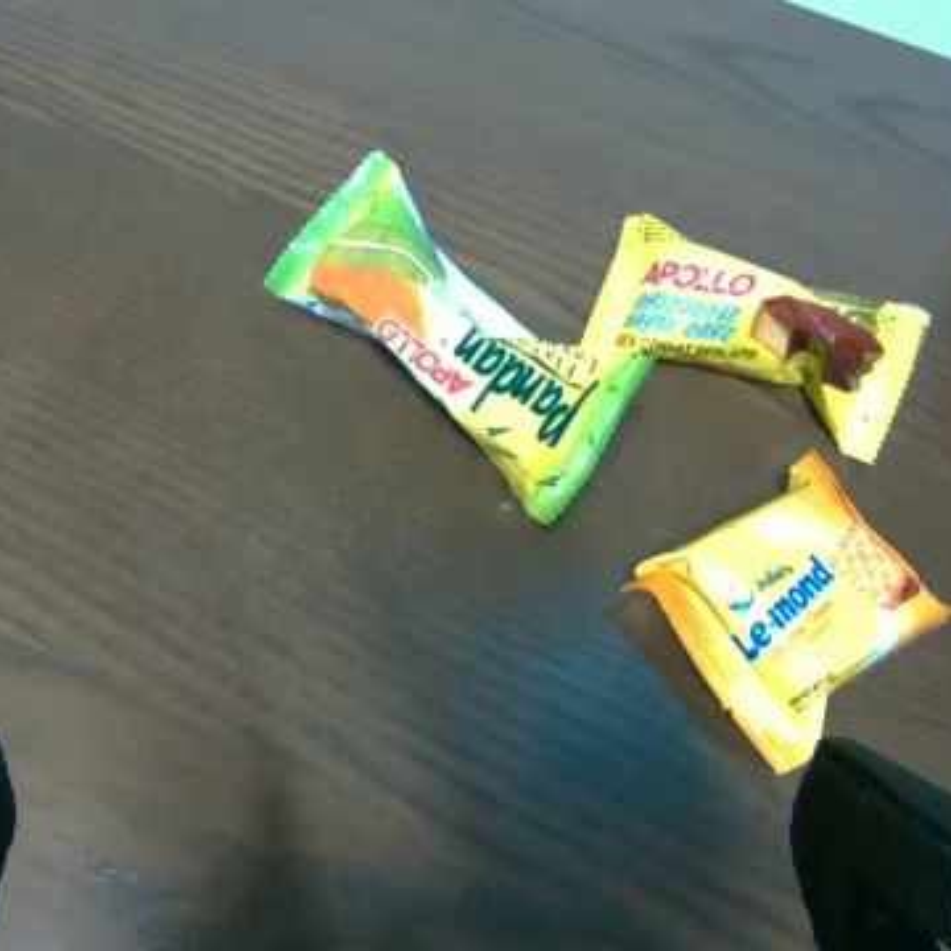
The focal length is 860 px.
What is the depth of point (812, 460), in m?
0.255
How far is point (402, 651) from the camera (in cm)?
22.1
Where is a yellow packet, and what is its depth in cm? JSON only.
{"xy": [793, 595], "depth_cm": 21.9}
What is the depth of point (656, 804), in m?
0.208
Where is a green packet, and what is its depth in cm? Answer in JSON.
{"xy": [534, 394], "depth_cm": 24.0}
